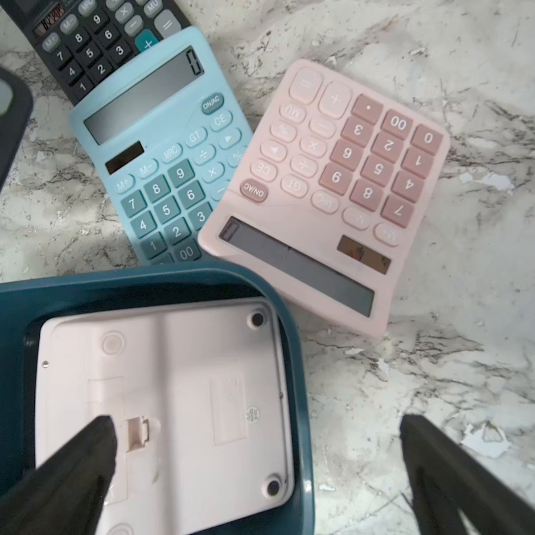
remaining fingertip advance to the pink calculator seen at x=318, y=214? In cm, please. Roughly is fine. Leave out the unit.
12
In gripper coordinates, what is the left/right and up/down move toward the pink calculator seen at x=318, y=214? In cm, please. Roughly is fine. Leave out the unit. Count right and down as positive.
[4, -3]
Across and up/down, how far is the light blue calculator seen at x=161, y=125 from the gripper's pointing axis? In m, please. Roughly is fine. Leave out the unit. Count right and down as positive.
[-0.07, -0.08]
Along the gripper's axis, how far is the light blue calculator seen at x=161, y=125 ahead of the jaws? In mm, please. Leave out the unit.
172
